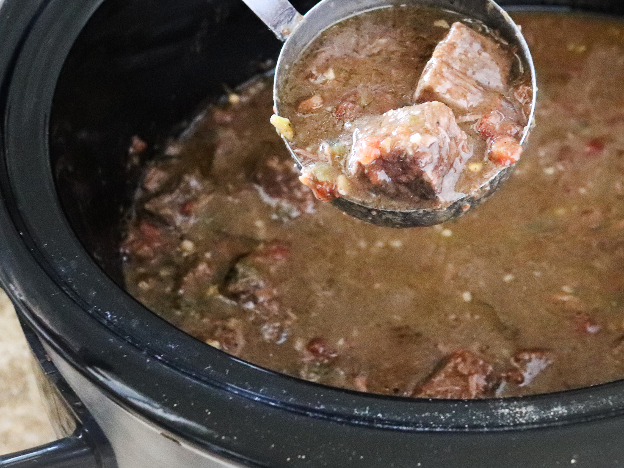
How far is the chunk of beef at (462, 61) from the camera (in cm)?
70.7
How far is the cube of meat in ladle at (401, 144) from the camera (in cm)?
68.4
